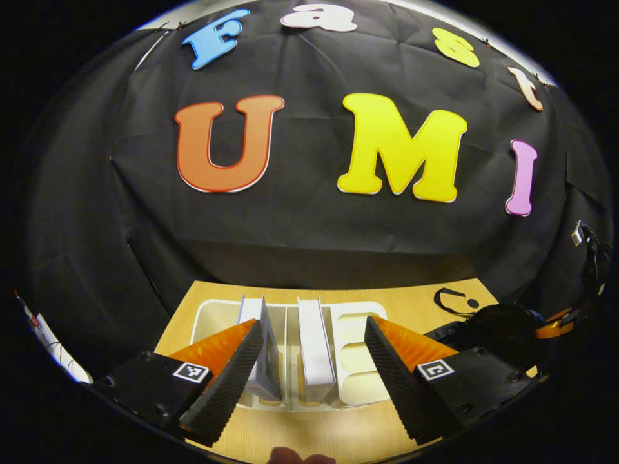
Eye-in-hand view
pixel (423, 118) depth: 383 millimeters.
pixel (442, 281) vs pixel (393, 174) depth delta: 177 millimeters.
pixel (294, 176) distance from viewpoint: 469 millimeters.
